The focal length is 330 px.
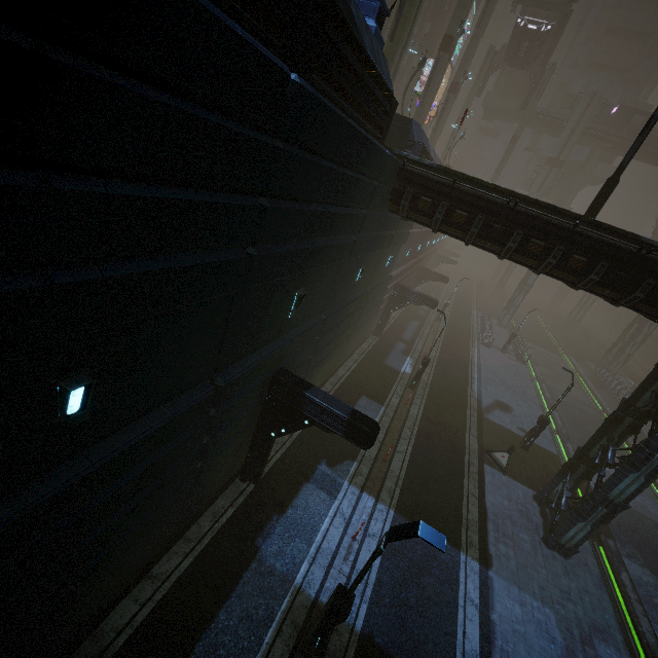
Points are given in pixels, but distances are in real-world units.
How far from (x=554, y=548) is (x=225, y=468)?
47.0 feet

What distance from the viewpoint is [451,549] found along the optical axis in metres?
12.6

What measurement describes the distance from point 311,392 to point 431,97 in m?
27.9

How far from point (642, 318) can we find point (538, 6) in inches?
1424

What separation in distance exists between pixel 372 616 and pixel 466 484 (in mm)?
8254

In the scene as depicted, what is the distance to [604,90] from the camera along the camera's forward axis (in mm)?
49344

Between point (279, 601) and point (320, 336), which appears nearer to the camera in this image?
point (279, 601)

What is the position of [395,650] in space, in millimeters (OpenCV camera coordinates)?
(1863, 9026, 9242)

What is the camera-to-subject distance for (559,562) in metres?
13.8

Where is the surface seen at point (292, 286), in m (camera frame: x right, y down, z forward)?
(-0.99, -1.16, 8.95)

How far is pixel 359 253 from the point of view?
41.2 feet

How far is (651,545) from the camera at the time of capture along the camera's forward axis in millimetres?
18328

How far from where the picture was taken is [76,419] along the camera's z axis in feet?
14.9

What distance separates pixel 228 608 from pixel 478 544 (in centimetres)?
983

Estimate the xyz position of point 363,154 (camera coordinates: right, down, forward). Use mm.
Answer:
(892, -4515, 8523)

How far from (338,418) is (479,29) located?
39.9m

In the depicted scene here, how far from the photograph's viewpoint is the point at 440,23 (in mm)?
35688

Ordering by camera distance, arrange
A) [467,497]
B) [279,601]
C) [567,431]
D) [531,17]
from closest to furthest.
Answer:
[279,601] < [467,497] < [567,431] < [531,17]

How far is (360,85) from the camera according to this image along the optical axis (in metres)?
8.16

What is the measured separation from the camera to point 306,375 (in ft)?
46.5

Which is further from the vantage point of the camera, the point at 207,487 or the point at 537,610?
the point at 537,610

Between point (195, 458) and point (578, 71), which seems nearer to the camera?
point (195, 458)

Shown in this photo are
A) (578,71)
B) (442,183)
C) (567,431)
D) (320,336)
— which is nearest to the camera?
(442,183)
